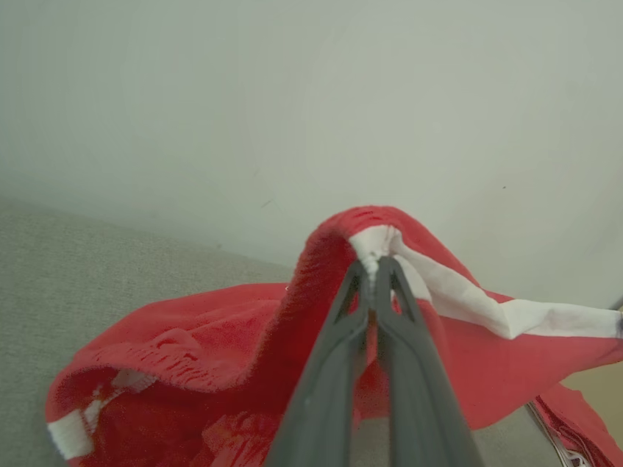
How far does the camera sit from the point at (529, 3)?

47.3cm.

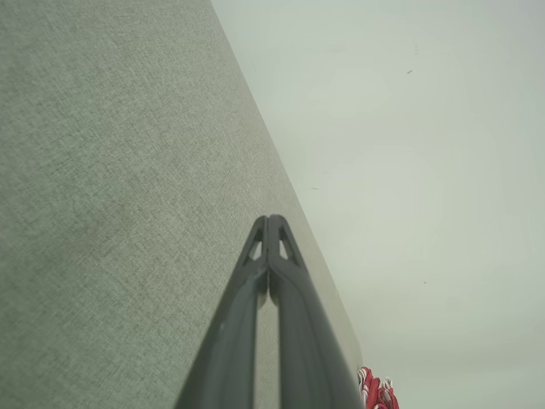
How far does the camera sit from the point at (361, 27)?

49.4cm.

